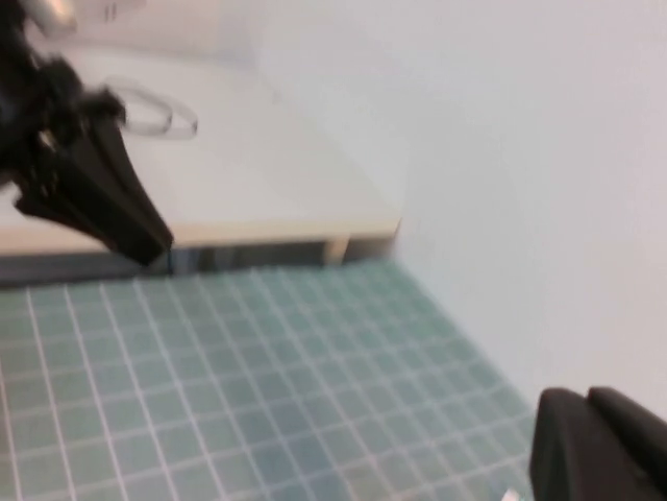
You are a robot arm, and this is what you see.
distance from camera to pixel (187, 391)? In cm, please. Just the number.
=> 62.8
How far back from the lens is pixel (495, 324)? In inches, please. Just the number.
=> 31.1
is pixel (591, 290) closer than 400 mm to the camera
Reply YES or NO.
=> NO
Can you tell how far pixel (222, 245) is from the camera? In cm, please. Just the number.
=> 79.2
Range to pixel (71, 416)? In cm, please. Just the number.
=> 57.1
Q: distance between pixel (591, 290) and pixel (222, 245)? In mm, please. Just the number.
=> 432
